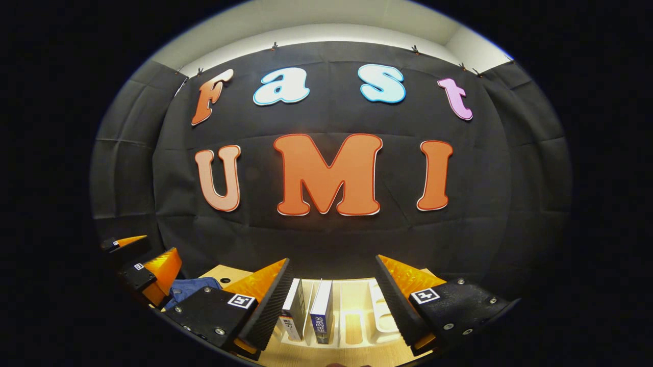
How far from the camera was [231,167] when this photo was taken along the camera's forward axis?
1.745ft

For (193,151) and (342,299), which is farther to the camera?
(193,151)

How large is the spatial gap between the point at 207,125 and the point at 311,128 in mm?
461

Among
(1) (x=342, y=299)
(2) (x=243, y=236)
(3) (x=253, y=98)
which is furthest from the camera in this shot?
(2) (x=243, y=236)

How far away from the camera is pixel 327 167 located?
1.646 ft

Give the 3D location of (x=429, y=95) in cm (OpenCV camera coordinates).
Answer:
(40.7, -42.1, 45.4)

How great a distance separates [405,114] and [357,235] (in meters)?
0.52

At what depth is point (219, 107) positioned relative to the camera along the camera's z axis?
503 millimetres

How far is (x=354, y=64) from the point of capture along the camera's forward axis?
46.5 centimetres

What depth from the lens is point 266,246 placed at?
1.967ft

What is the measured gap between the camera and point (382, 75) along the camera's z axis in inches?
18.15

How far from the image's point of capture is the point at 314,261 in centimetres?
60.6

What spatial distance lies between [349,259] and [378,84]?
0.77 meters

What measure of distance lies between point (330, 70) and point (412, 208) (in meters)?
0.66

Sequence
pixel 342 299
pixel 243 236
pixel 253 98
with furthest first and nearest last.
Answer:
pixel 243 236, pixel 253 98, pixel 342 299

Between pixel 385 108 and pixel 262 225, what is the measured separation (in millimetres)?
652

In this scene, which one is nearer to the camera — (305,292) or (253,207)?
(305,292)

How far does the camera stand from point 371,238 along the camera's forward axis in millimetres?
560

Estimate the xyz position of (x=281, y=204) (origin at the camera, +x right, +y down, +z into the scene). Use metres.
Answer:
(-0.159, 0.063, 0.544)

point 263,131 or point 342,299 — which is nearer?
point 342,299

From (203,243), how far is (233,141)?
1.855 feet

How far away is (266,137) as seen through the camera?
1.667 ft

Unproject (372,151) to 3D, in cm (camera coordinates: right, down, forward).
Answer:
(13.8, -13.0, 48.3)
